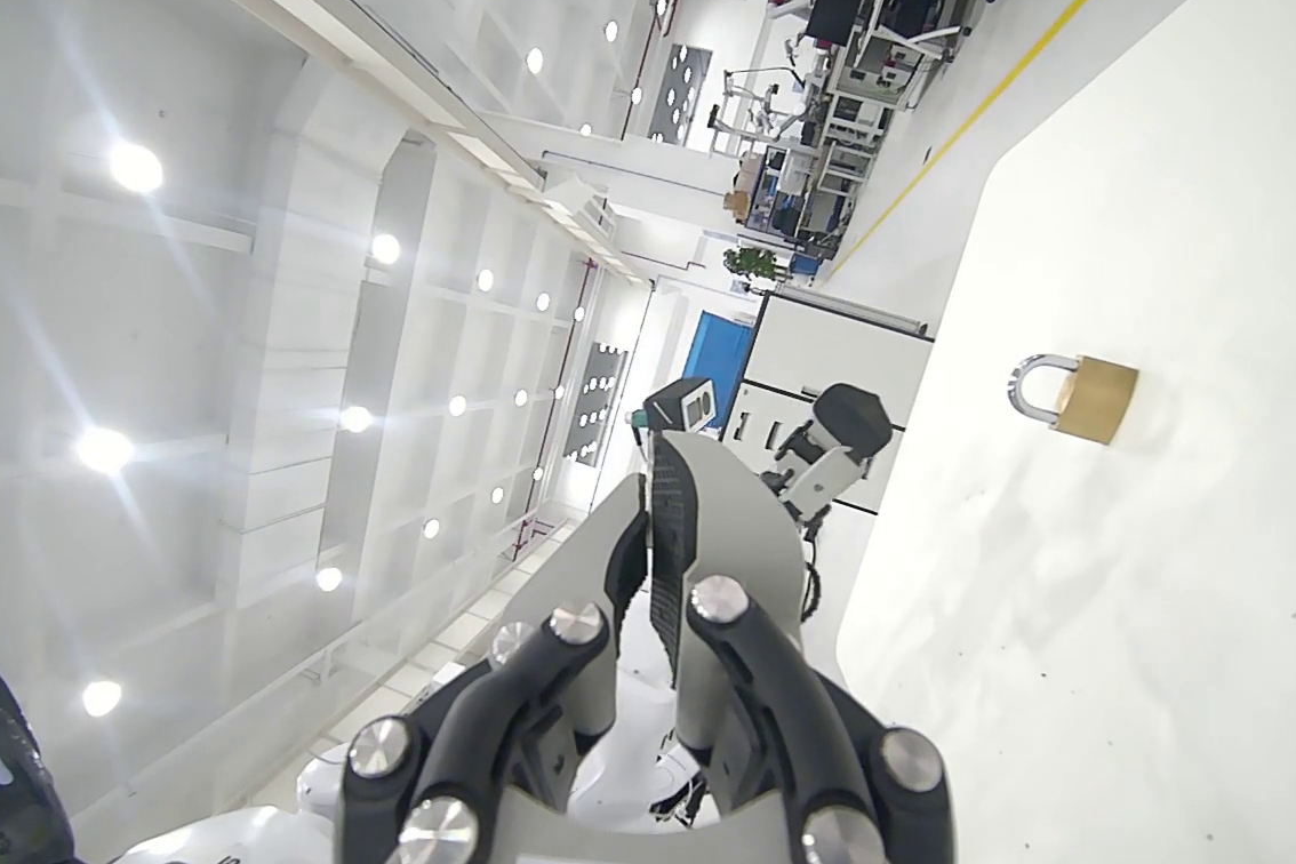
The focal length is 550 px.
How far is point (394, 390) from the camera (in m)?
4.361
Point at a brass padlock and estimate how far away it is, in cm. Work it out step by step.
Location: (1097, 391)
Edges: (1059, 430), (1079, 358)
Span in pixels = √((1079 - 1059)² + (430 - 358)²) = 75 px
Actual span ≈ 4.1 cm
Depth = focal length · actual span / span in pixels = 550 · 4.1 / 75 = 30.1 cm
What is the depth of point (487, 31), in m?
3.937
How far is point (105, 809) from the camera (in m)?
2.972
